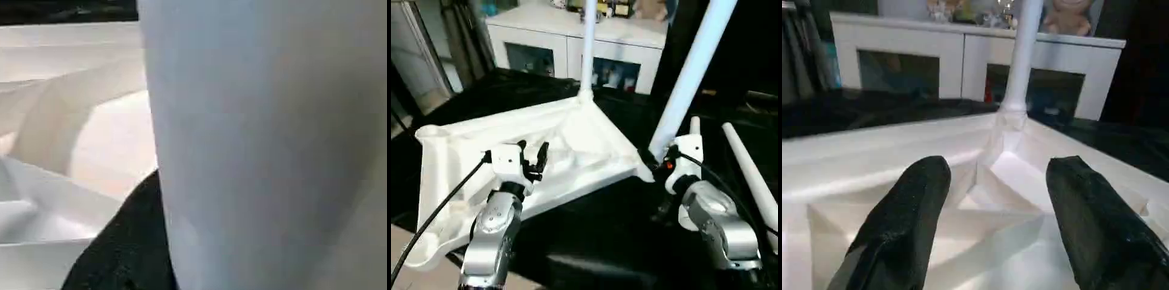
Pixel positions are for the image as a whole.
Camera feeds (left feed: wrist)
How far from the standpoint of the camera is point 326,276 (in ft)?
0.190

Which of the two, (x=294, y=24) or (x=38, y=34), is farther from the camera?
(x=38, y=34)

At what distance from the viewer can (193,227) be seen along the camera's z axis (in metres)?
0.062

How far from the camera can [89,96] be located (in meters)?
0.340

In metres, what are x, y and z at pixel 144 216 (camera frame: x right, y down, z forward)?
(-0.010, 0.014, 0.083)

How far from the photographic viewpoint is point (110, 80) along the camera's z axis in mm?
346

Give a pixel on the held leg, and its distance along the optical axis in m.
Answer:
(300, 104), 0.045 m

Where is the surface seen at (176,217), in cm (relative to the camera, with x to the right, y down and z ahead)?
(-0.3, 1.2, 6.6)

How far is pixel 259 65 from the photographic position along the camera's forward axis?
1.75 inches

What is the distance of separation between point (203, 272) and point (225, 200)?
0.054ft

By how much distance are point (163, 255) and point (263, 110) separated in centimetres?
4.1

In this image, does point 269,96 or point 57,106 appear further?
point 57,106

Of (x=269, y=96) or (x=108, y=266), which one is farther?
(x=108, y=266)

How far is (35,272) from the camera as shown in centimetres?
20.7

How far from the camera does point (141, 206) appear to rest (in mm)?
86

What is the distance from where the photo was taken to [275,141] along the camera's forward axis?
48 millimetres

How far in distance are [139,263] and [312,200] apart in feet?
0.116

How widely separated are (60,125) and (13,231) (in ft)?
0.362
